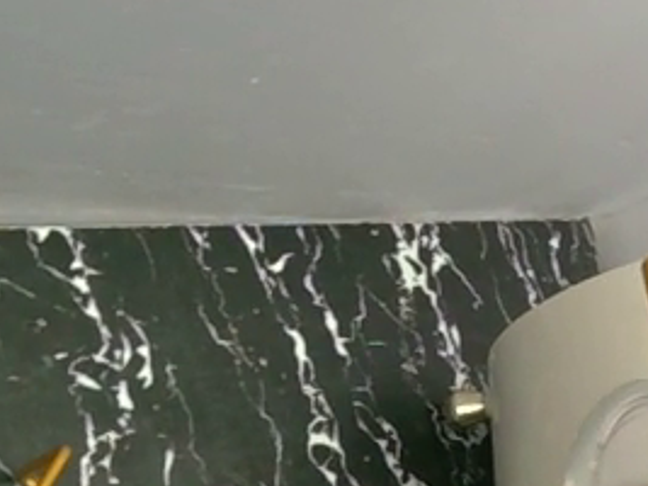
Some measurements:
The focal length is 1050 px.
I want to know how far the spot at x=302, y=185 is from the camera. 24 in
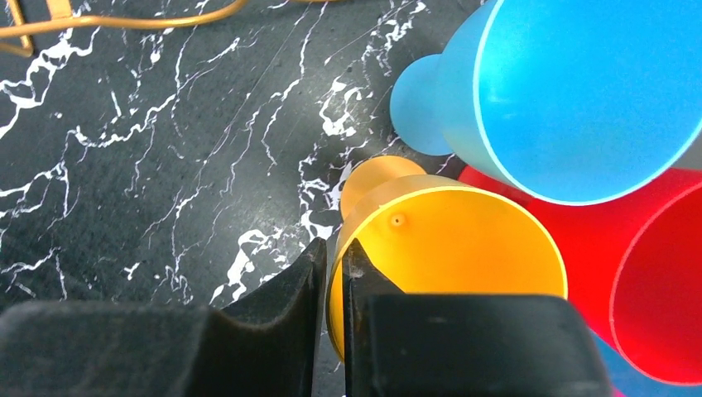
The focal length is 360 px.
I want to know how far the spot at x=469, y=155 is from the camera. 5 in
